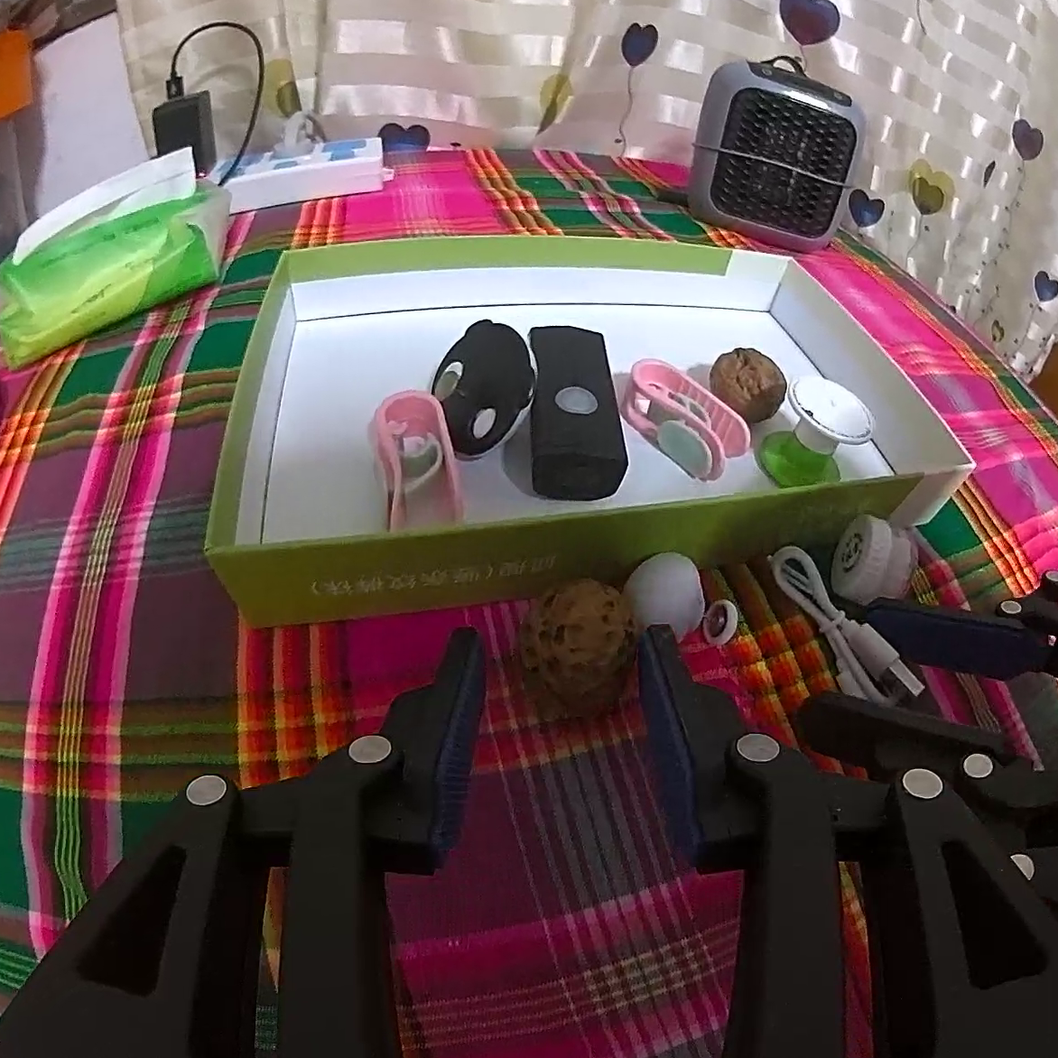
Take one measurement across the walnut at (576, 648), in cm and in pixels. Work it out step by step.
Actual span ≈ 3.2 cm
Opposite edges: (558, 586), (597, 716)
Span in pixels = √((597 - 558)² + (716 - 586)²) = 136 px
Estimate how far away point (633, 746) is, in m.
0.125
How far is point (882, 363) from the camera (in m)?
0.205
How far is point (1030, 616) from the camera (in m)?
0.114
